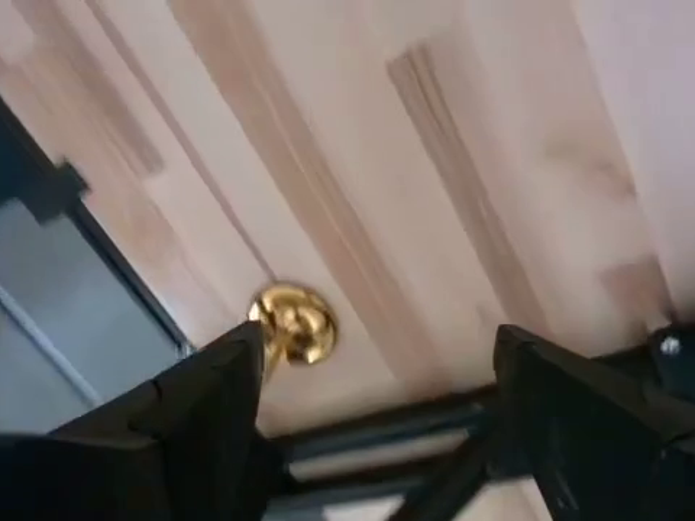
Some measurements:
Question: What depth does the camera see point <374, 235> at?
Answer: 11.6 in.

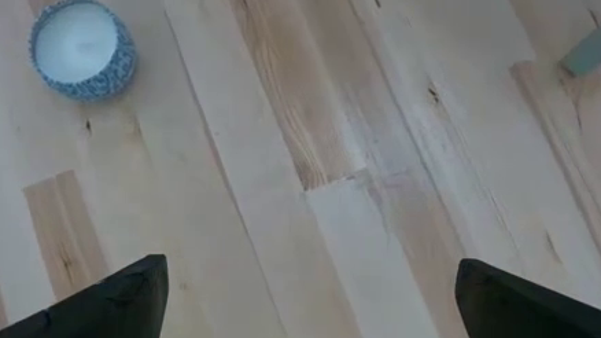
Question: What depth does the camera see point <502, 66> at?
Answer: 12.1 in.

